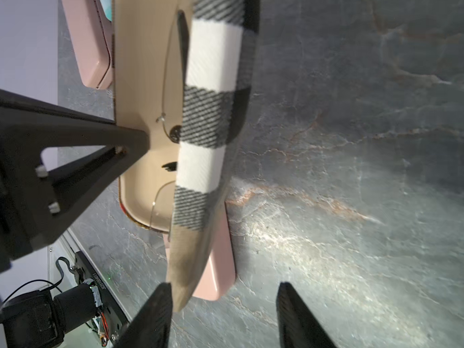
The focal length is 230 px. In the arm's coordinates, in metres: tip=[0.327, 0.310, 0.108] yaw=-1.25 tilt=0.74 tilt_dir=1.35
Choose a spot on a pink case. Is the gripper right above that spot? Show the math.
Pink case: at (88, 25)
Where the gripper would land: (302, 230)
Offset right in the picture: about -0.261 m
Offset up in the picture: about 0.195 m
Picture right, in the arm's axes = (cos(yaw), sin(yaw)) = (cos(-1.25), sin(-1.25)) = (0.315, -0.949)
Picture up, in the arm's axes = (-sin(yaw), cos(yaw)) = (0.949, 0.315)
Move = offset right * picture right + offset up * picture up = -0.261 * (0.315, -0.949) + 0.195 * (0.949, 0.315) = (0.103, 0.309) m
New position = tip + move = (0.327, 0.310) + (0.103, 0.309) = (0.430, 0.619) m
Distance to move = sqrt(0.103^2 + 0.309^2) = 0.326 m
Lined up (within 0.02 m)? 0.326 >= 0.02, so no
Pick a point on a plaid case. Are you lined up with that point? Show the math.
Plaid case: at (226, 5)
Where the gripper would land: (302, 230)
Offset right in the picture: about 0.016 m, after correcting for the viewing angle (in raw pixels, the point is left of the landing spot)
Offset up in the picture: about 0.094 m
Picture right, in the arm's axes = (cos(yaw), sin(yaw)) = (cos(-1.25), sin(-1.25)) = (0.315, -0.949)
Picture up, in the arm's axes = (-sin(yaw), cos(yaw)) = (0.949, 0.315)
Move = offset right * picture right + offset up * picture up = 0.016 * (0.315, -0.949) + 0.094 * (0.949, 0.315) = (0.094, 0.014) m
New position = tip + move = (0.327, 0.310) + (0.094, 0.014) = (0.421, 0.324) m
Distance to move = sqrt(0.094^2 + 0.014^2) = 0.095 m
Lined up (within 0.02 m)? 0.095 >= 0.02, so no
